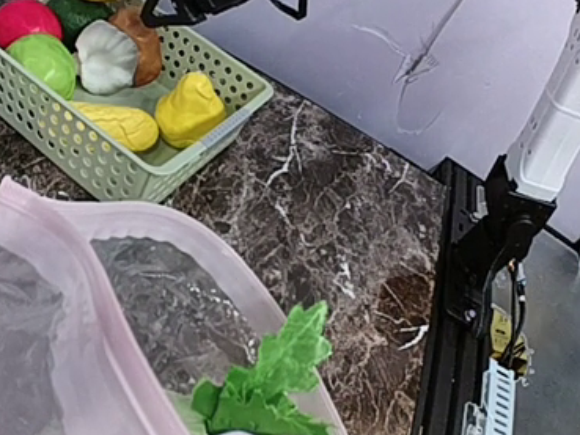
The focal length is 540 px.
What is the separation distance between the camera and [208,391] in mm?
187

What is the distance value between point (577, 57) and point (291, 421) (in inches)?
16.43

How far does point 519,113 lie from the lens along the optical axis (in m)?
0.731

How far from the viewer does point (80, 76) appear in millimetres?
530

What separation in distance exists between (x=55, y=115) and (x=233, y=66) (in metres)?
0.206

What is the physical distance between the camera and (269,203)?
0.567 m

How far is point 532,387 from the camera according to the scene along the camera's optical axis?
0.567 metres

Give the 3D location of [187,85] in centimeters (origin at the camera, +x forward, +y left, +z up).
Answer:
(49.9, 9.7, 12.6)

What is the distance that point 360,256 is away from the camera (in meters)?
0.578

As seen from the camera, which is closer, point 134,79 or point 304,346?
point 304,346

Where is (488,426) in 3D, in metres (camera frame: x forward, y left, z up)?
(0.499, -0.204, -0.212)

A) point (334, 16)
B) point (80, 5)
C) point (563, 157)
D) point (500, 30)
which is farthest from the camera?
point (334, 16)

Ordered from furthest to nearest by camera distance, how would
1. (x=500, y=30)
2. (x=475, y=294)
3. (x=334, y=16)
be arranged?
(x=334, y=16), (x=500, y=30), (x=475, y=294)

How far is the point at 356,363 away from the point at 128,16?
427 mm

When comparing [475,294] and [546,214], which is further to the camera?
[475,294]

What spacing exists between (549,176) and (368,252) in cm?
21.1

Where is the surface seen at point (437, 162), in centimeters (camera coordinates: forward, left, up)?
(82.1, -23.2, 8.4)

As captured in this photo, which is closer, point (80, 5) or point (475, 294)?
point (80, 5)

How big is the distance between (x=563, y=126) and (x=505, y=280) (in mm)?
256

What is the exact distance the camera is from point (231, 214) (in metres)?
0.532

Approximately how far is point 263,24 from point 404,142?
280mm

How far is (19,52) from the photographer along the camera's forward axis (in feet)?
1.416

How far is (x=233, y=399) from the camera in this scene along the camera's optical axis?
0.184 metres
